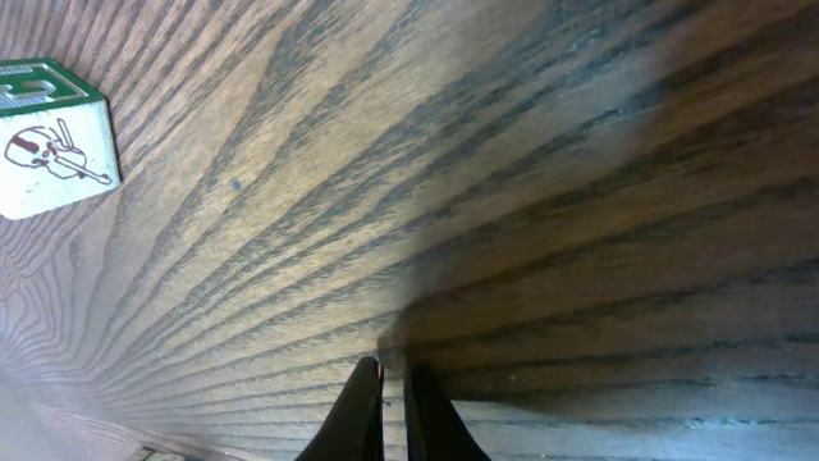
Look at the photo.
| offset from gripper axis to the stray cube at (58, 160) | 9.6 centimeters to the left / 4.1 centimeters up |
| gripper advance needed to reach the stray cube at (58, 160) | 3.8 centimeters |
